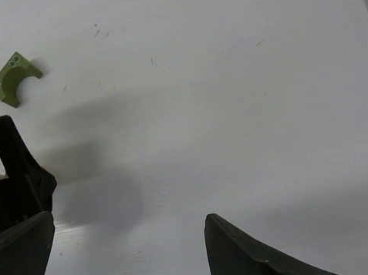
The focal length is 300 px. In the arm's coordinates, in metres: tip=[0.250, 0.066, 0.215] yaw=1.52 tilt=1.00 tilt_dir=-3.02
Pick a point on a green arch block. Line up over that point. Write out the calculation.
Green arch block: at (15, 78)
Where the gripper would land: (180, 216)
Offset right in the image: about -0.210 m
Offset up in the image: about 0.177 m
Image right, in the arm's axes = (cos(yaw), sin(yaw)) = (cos(1.52), sin(1.52)) = (0.051, 0.999)
Image up, in the arm's axes = (-sin(yaw), cos(yaw)) = (-0.999, 0.051)
Move = offset right * image right + offset up * image up = -0.210 * (0.051, 0.999) + 0.177 * (-0.999, 0.051) = (-0.188, -0.201) m
Target = tip + move = (0.250, 0.066) + (-0.188, -0.201) = (0.062, -0.135) m
Distance to move = sqrt((-0.188)^2 + (-0.201)^2) = 0.275 m
Lined up before moving (within 0.02 m)? 0.275 >= 0.02, so no
